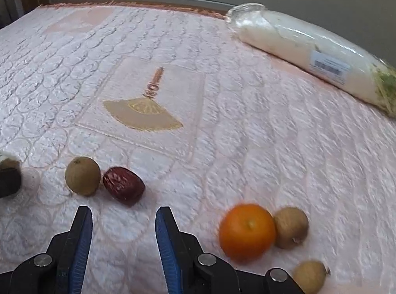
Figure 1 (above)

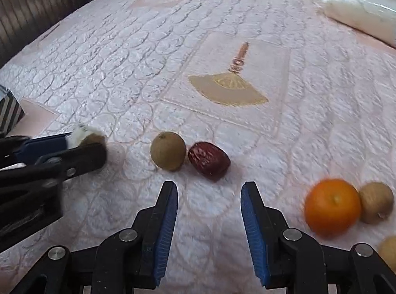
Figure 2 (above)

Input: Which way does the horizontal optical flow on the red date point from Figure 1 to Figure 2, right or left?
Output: right
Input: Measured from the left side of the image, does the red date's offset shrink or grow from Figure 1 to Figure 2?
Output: grow
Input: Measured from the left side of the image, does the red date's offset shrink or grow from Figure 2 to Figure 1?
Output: shrink
